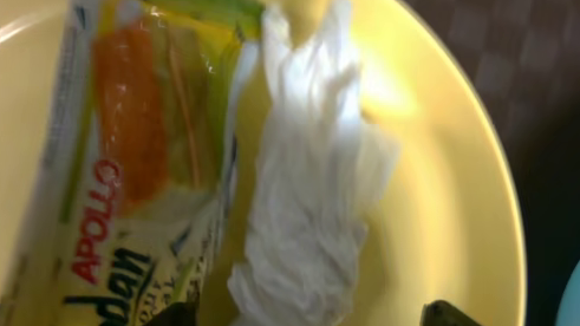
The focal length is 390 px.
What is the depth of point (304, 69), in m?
0.096
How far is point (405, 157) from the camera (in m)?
0.114
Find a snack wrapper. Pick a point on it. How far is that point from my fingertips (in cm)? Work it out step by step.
Where the fingertips would meet: at (302, 322), depth ≈ 9.5 cm
Snack wrapper: at (118, 246), depth ≈ 10.1 cm
Forward = object depth − fingertip depth = 10.1 − 9.5 = 0.6 cm
Right of the fingertips ≈ -4.9 cm
Down from the fingertips ≈ -1.8 cm
Straight-line distance = √(forward² + right² + down²) = √(0.6² + (-4.9)² + (-1.8)²) = 5.3 cm
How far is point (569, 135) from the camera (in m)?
0.127
